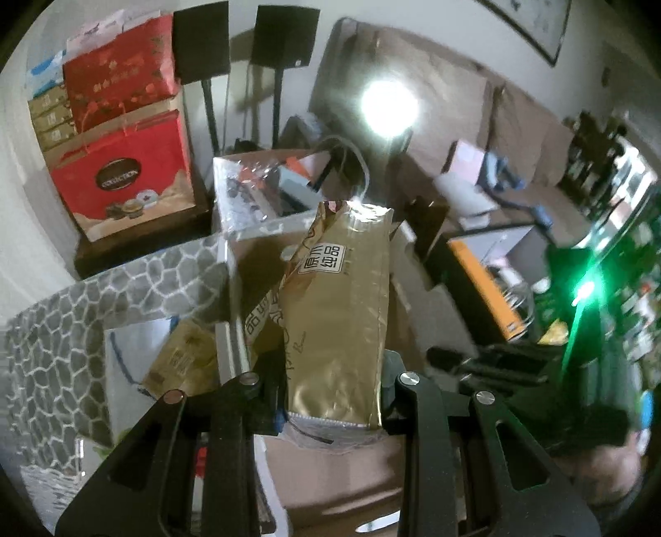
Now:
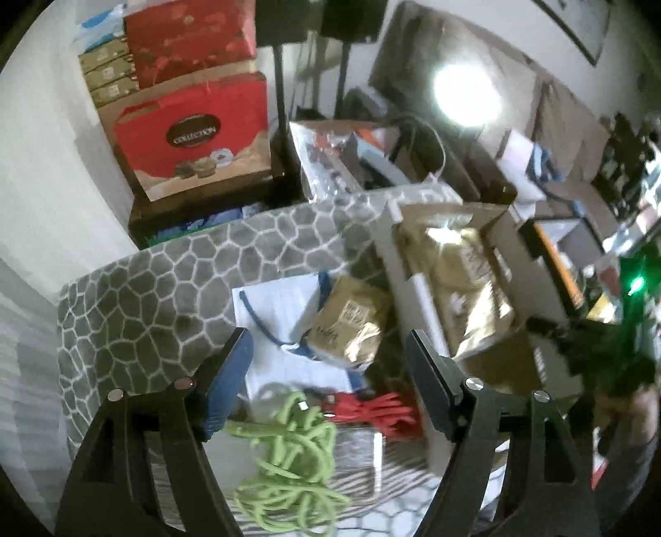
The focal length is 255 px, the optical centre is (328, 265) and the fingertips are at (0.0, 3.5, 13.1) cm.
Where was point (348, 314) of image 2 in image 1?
[174, 361]
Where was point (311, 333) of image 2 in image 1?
[146, 376]
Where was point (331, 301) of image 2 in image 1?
[167, 346]
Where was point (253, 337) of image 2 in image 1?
[116, 374]
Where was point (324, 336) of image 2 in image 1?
[153, 380]
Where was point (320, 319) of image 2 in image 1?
[156, 364]
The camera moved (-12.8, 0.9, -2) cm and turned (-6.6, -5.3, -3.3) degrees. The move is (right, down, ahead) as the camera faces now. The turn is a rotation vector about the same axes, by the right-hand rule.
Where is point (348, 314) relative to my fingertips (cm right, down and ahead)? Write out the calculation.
Match in image 1: (174, 361)
Lens distortion: too large to triangulate
Estimated depth ≈ 20.7 cm
Right of the camera = (x - centre x) * depth / focal length = (348 - 328) * 20.7 / 255 = 1.6 cm
Down from the camera = (y - centre y) * depth / focal length = (314 - 265) * 20.7 / 255 = 4.0 cm
Offset = (right, down, depth) - fingertips = (1.6, 4.0, 20.7) - (0.0, 3.5, 13.1) = (1.6, 0.5, 7.6) cm
Between the fingers? no
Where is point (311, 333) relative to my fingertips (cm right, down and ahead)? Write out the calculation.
Match in image 1: (146, 376)
Lens distortion: too large to triangulate
Estimated depth ≈ 20.0 cm
Right of the camera = (x - centre x) * depth / focal length = (311 - 328) * 20.0 / 255 = -1.3 cm
Down from the camera = (y - centre y) * depth / focal length = (333 - 265) * 20.0 / 255 = 5.3 cm
Offset = (right, down, depth) - fingertips = (-1.3, 5.3, 20.0) - (0.0, 3.5, 13.1) = (-1.3, 1.8, 6.9) cm
Between the fingers? no
